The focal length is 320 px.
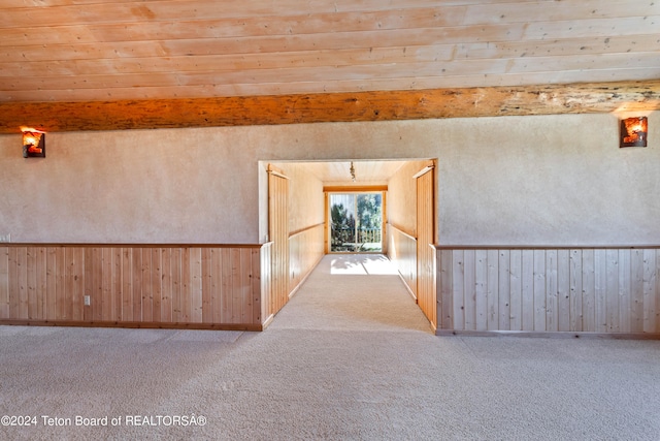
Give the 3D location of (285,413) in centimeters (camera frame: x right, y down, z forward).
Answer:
(-29, 126, 207)

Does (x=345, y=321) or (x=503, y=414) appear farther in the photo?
(x=345, y=321)

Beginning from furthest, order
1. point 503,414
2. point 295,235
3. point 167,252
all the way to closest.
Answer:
point 295,235 → point 167,252 → point 503,414

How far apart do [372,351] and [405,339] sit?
0.48m

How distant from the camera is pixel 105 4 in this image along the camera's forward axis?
2389mm

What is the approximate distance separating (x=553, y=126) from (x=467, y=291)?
195 centimetres

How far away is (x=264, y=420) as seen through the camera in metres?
2.00

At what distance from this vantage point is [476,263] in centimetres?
337

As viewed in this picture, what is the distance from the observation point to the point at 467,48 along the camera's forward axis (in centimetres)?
273

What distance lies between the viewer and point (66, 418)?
2.02 metres

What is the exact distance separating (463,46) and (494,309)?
2585mm

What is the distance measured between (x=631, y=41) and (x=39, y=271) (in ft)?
21.2

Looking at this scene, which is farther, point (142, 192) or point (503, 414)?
point (142, 192)

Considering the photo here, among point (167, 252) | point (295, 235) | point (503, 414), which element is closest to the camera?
point (503, 414)

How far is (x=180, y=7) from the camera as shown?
2.39m

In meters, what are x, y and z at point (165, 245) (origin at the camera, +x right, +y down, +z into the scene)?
(-1.91, 0.29, 3.65)

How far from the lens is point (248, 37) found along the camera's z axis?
8.71 feet

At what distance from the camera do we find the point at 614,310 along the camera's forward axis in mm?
3264

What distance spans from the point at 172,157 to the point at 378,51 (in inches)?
99.1

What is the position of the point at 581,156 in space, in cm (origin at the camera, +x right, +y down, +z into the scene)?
(263, -67, 330)

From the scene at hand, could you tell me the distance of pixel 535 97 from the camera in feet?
10.5

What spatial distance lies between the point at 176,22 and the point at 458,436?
11.5ft
